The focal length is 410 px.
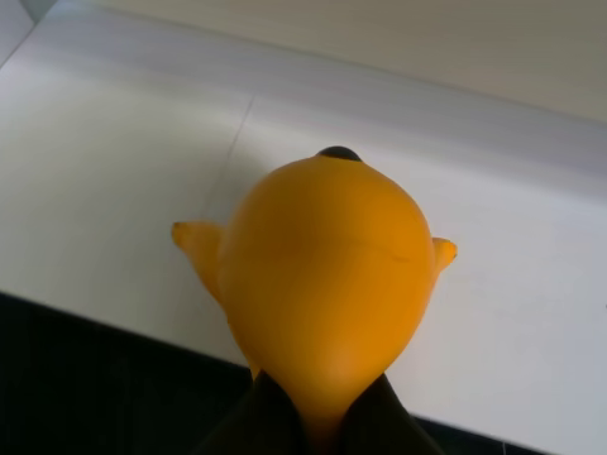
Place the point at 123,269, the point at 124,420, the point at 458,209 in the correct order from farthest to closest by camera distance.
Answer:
the point at 458,209 → the point at 123,269 → the point at 124,420

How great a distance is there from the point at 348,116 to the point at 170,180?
0.112m

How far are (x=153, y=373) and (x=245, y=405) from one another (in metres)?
0.136

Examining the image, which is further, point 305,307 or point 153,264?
point 153,264

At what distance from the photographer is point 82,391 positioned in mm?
182

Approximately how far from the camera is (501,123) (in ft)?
0.833

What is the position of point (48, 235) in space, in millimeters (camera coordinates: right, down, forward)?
(-131, 4, 208)

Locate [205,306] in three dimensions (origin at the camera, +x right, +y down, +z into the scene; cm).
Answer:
(-4.7, 3.8, 19.5)

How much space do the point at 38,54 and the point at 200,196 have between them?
157 mm

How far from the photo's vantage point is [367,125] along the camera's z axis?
24.9cm

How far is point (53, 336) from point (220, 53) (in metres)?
0.196

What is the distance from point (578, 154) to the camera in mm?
245

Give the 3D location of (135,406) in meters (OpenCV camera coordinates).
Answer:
(-0.074, 0.079, 0.180)

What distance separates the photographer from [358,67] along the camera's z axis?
270mm

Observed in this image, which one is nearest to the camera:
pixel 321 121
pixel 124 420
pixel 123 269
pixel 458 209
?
pixel 124 420

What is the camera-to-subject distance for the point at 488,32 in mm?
228

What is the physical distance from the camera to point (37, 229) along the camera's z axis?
20.9 cm

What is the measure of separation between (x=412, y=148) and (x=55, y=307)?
20.7 cm

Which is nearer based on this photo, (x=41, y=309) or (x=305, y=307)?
(x=305, y=307)

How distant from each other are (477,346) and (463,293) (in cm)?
2.6

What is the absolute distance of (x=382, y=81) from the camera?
0.266 meters

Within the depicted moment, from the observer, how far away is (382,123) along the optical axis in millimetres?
250
